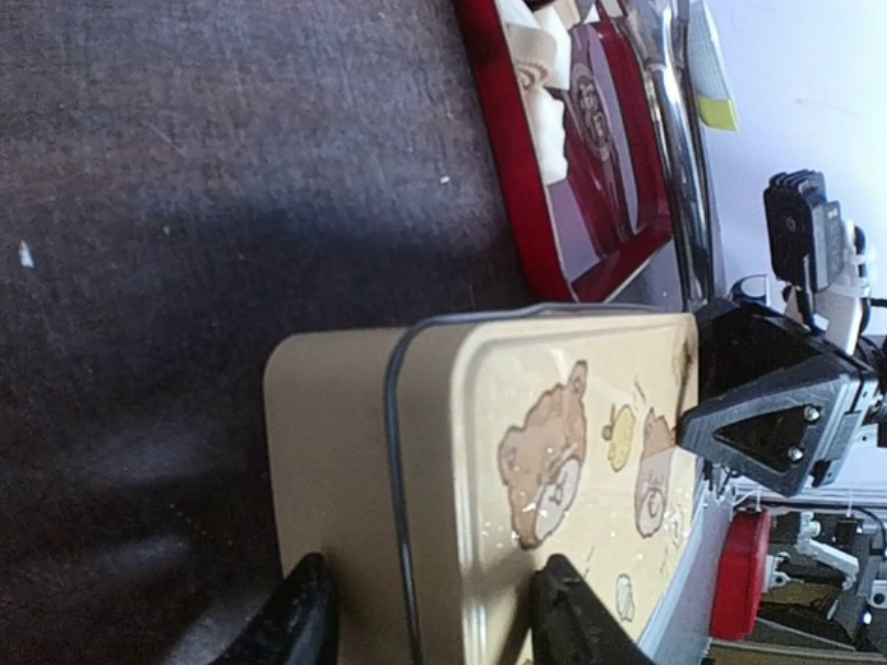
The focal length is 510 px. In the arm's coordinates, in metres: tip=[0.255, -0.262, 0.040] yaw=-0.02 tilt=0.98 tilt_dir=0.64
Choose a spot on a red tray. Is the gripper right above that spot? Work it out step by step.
Red tray: at (588, 231)
Going straight down, the gripper lands at: (433, 580)
Gap right in the picture ≈ 0.152 m
Gap up in the picture ≈ 0.110 m
Picture right, in the arm's axes = (cos(yaw), sin(yaw)) = (cos(-0.02), sin(-0.02)) = (1.000, -0.020)
Picture up, in the arm's axes = (-sin(yaw), cos(yaw)) = (0.020, 1.000)
Move = gap right × picture right + gap up × picture up = 0.152 × (1.000, -0.020) + 0.110 × (0.020, 1.000) = (0.154, 0.107) m
Target = tip + move = (0.255, -0.262) + (0.154, 0.107) = (0.409, -0.155) m
Length of the move = √(0.154² + 0.107²) = 0.188 m
Lined up (within 0.02 m)? 0.188 ≥ 0.02, so no
